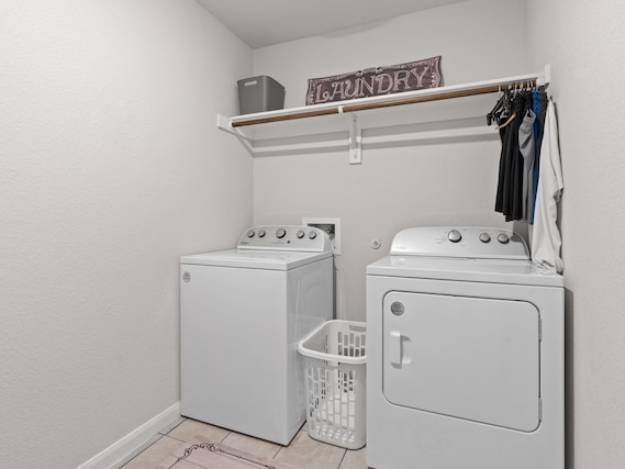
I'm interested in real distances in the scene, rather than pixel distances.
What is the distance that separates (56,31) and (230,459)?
6.36 ft

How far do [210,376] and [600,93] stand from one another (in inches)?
78.3

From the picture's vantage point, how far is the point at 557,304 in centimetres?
113

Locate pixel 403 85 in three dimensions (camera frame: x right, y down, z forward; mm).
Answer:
(576, -937, 2045)

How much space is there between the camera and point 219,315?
5.75ft

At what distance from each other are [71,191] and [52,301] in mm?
440

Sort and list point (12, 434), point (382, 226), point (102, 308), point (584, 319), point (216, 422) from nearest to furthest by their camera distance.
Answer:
point (584, 319)
point (12, 434)
point (102, 308)
point (216, 422)
point (382, 226)

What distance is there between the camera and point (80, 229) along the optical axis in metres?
1.42

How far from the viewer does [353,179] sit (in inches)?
88.3

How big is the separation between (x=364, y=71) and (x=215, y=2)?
1.00 metres

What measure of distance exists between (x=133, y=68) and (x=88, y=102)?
1.06 feet

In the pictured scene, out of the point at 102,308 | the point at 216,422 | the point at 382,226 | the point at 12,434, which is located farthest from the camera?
the point at 382,226

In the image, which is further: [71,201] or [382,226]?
[382,226]

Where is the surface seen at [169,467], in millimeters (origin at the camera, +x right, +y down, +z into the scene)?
(-630, 1034, 1493)

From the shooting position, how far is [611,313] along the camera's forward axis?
83 cm

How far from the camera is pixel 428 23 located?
2044mm

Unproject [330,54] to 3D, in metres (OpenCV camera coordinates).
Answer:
(0.13, -1.27, 2.32)

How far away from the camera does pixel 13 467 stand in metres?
1.21

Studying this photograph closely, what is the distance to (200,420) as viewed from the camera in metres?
1.85

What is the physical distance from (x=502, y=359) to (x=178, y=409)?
1.69 metres

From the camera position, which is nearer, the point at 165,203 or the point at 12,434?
the point at 12,434

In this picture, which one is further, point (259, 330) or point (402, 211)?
point (402, 211)

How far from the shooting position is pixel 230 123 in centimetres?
226
